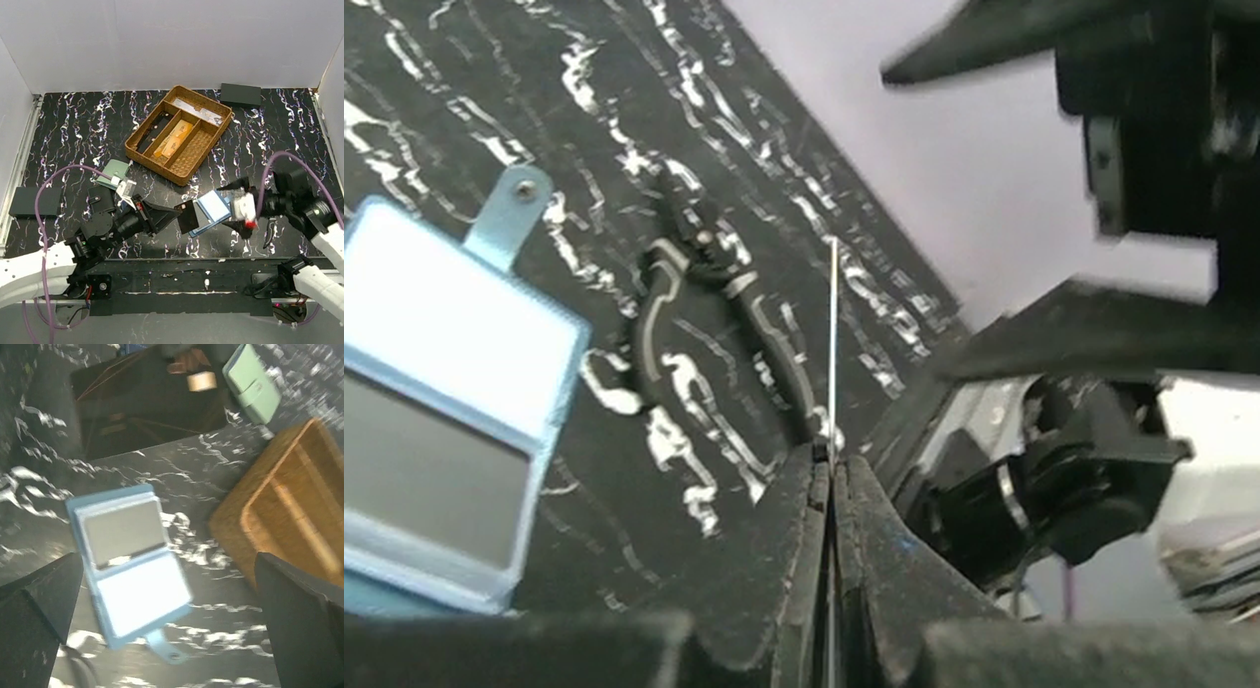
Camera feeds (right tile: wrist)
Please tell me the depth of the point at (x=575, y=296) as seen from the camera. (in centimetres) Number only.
40.9
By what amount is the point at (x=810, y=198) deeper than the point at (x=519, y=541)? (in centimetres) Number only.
32.9
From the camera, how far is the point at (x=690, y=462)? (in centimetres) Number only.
40.4
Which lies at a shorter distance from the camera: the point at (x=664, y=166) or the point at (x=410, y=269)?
point at (x=410, y=269)
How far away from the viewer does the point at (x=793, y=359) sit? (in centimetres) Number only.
48.6
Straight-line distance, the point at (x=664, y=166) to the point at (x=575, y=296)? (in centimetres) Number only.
14.2
